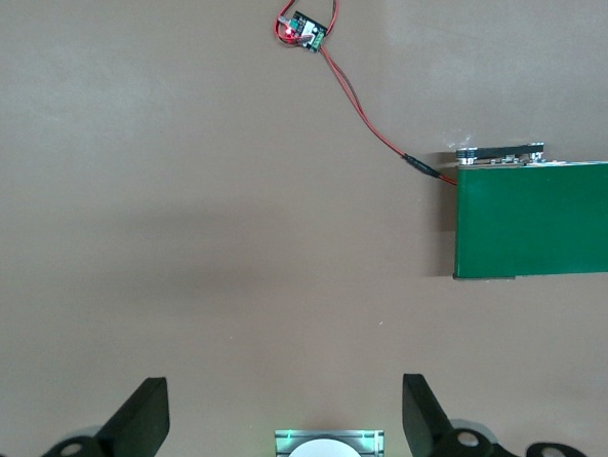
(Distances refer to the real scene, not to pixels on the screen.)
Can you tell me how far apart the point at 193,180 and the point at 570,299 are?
61.4 centimetres

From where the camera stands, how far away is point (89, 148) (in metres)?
0.60

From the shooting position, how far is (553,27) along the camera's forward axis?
520 mm

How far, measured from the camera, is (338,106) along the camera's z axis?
1.851 ft

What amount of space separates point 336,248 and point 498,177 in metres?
0.25

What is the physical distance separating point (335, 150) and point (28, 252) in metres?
0.52

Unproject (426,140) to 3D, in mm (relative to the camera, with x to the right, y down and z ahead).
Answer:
(175, -126, 567)

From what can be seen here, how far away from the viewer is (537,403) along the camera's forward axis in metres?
0.66

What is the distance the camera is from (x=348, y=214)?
0.60m

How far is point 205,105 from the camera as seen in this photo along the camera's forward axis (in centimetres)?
57.7

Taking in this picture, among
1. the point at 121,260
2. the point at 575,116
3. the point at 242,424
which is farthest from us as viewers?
the point at 242,424

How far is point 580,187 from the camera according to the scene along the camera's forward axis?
498 millimetres

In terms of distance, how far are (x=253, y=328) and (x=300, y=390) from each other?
14.1 cm

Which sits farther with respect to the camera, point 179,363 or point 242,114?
point 179,363

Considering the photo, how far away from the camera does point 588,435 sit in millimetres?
664

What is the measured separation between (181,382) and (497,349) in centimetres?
53.9

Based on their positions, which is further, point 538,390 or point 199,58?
point 538,390

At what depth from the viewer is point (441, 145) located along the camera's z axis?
22.32 inches

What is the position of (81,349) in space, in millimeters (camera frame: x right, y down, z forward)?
(-387, 210, 691)

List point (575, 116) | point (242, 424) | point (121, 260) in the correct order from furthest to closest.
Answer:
point (242, 424) > point (121, 260) > point (575, 116)

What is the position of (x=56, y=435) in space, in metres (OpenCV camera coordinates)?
(-0.461, 0.387, 0.740)

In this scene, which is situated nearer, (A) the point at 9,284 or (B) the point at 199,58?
(B) the point at 199,58

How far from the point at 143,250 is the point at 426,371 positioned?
1.657 feet
